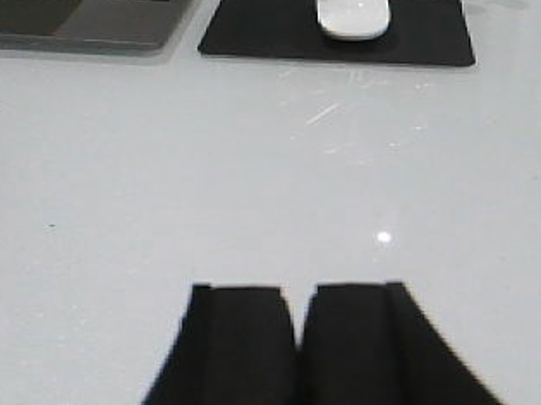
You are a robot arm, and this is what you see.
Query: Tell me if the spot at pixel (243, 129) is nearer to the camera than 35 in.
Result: yes
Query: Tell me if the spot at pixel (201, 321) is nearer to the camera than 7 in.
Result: yes
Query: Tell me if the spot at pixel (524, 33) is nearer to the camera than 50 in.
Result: yes
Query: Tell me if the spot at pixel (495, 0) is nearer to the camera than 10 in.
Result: no
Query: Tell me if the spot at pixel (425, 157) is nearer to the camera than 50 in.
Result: yes
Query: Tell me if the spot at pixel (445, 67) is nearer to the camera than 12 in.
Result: no
